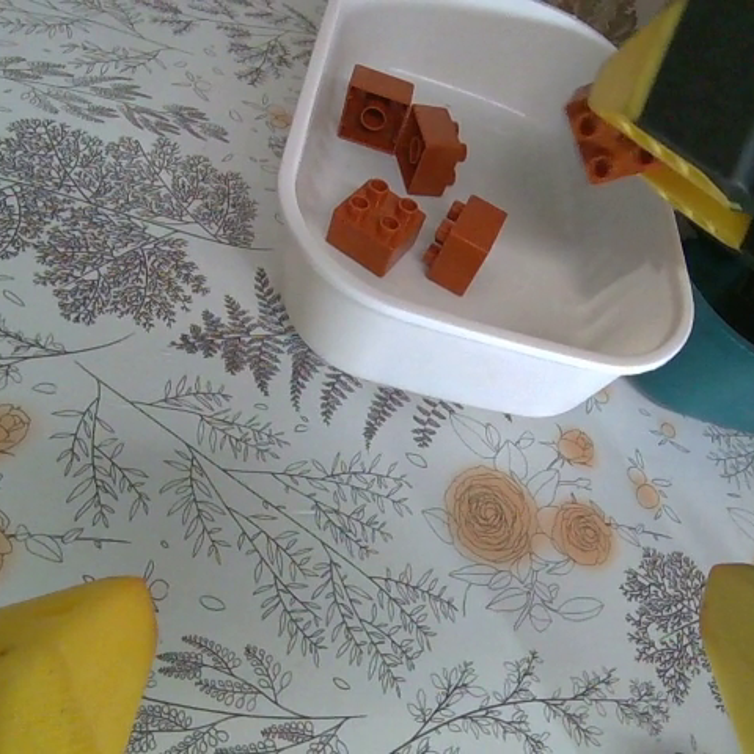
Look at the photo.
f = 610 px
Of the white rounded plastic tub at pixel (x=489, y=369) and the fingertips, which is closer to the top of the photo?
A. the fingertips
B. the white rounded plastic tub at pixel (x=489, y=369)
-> B.
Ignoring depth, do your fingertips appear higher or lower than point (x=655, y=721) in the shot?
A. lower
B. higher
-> B.
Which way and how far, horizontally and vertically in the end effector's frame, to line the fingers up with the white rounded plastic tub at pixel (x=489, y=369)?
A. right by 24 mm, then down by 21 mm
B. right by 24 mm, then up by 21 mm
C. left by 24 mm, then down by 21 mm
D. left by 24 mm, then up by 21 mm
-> A.
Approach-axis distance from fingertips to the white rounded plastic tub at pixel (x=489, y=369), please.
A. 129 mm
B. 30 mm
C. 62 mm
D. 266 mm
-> A.
